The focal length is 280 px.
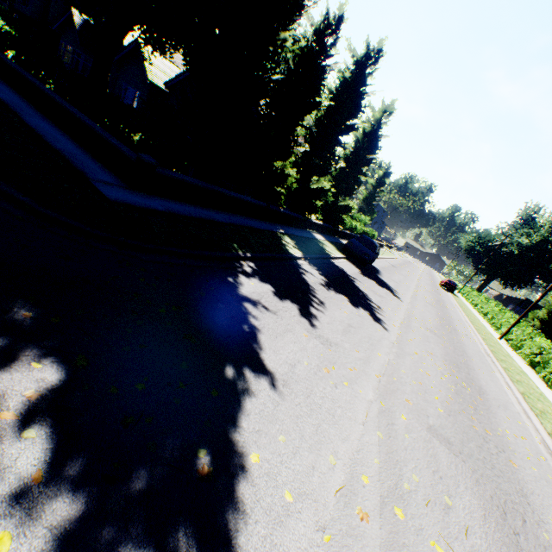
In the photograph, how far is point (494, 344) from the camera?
1733 centimetres

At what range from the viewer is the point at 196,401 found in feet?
9.60

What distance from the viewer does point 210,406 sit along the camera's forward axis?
296 centimetres

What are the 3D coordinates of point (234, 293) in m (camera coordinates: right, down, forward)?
(-0.84, 0.35, 5.53)

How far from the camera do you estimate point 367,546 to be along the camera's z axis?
253 centimetres

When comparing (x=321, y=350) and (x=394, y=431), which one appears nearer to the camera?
(x=394, y=431)

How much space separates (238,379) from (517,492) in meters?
5.18

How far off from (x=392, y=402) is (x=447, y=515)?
176 cm

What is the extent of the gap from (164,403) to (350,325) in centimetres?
557

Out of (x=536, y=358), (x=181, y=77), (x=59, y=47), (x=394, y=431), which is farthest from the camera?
(x=59, y=47)

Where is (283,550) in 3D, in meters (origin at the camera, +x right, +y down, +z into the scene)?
(0.06, 2.16, 2.17)

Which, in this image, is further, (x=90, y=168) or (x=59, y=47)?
(x=59, y=47)

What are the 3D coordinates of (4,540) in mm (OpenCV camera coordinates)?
(-1501, 1463, 1527)

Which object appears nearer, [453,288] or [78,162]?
[78,162]

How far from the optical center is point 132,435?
2322 millimetres

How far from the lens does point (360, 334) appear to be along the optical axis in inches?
282

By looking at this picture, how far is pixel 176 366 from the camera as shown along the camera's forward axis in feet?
10.5

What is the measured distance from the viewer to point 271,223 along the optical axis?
13844 mm

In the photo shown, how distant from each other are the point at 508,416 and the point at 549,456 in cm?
109

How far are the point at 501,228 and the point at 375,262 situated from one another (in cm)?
6422

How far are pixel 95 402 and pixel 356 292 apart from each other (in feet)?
32.0

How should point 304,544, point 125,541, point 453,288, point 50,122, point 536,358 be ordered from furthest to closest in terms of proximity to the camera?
point 453,288 > point 536,358 > point 50,122 > point 304,544 > point 125,541

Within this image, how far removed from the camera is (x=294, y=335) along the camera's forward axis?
5.30 m
